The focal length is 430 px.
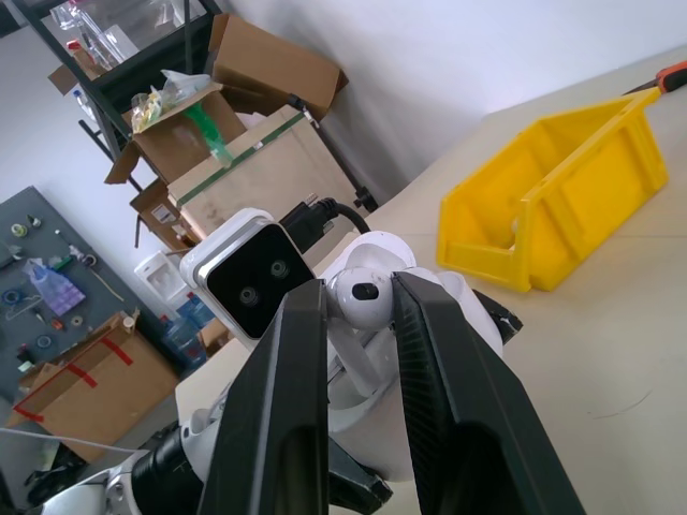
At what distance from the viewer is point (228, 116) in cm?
104.0

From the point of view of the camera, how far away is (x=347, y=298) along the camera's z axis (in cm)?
9.8

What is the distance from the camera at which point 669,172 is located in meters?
0.374

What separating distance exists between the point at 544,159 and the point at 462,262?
0.158 meters

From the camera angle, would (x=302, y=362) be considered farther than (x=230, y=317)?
No

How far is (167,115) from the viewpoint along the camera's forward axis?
958 millimetres

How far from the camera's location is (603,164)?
1.081 feet

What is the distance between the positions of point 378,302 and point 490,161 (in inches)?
15.06

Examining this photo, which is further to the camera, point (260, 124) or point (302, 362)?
point (260, 124)

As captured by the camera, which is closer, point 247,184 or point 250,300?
point 250,300

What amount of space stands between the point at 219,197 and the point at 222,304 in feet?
2.953

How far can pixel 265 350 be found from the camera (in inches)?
2.79

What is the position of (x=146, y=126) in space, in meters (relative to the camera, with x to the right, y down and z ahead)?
(-0.431, -0.298, 0.947)

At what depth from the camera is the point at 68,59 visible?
1201 millimetres

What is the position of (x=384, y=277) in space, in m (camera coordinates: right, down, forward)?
(0.011, 0.005, 0.099)

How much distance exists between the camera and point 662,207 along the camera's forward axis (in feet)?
1.121

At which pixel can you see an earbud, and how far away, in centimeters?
[362,299], 9.7 centimeters

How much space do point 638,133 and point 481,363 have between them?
366 mm
